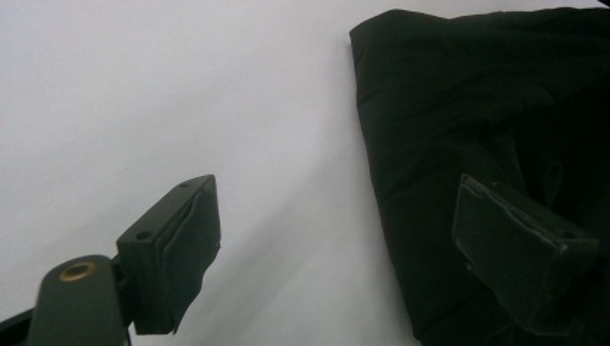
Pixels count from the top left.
(1) Tell me the distance from the camera to the black cloth at (459,114). (in meters)
Solution: 0.155 m
(2) Estimate the distance from the camera to the point at (456,85). (in meters)
Solution: 0.165 m
(3) Distance from camera: which is greater, the point at (26,229) or the point at (324,42)?
Solution: the point at (324,42)
(4) i need the depth for the point at (248,154)
(in meters)
Solution: 0.168 m
(5) How far is the point at (279,173) from me, looking through this camera? (in meters)
Solution: 0.166 m
(6) What is the distance between the camera and the point at (301,152)? (in meters)
Solution: 0.176 m
(7) At what distance from the camera does the point at (269,116) appear? (in meters)
Solution: 0.184 m
(8) The black cloth at (459,114) from the point at (26,229), distance? (in meters)
Solution: 0.202 m
